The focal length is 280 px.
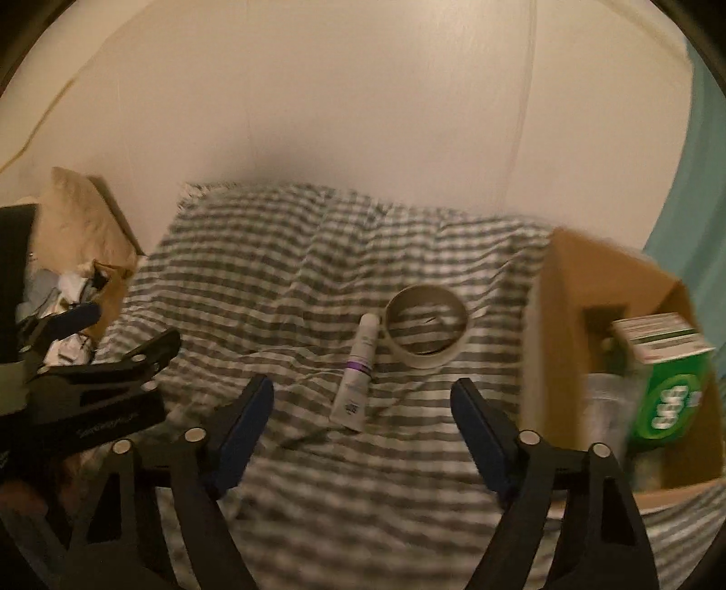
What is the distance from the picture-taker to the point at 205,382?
8.81 inches

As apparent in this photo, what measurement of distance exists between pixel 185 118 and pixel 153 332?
361mm

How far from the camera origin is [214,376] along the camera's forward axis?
24.2cm

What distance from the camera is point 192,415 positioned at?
180 millimetres

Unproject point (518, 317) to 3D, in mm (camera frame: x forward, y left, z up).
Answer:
(266, -166, -14)

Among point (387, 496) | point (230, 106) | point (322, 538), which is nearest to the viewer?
point (322, 538)

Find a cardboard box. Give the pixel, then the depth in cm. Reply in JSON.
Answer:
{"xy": [586, 327], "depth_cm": 23.8}

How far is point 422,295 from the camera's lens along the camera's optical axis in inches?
11.12

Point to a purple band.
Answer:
(358, 367)

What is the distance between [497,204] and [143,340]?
0.51 meters

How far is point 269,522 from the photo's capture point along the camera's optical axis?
0.414 ft

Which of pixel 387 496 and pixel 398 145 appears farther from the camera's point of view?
pixel 398 145

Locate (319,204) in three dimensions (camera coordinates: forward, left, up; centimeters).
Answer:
(35.5, 5.9, 13.3)

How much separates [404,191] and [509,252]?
17.7 cm

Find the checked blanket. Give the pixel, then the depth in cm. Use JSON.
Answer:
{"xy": [295, 282], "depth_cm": 29.7}

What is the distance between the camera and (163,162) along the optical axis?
1.288 feet

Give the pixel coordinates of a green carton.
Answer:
(667, 377)

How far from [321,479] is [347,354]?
0.428 ft

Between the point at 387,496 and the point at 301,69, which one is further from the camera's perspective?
the point at 301,69

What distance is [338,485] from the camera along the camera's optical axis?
0.536 feet

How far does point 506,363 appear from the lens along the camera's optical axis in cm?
23.9

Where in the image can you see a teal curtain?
(699, 227)
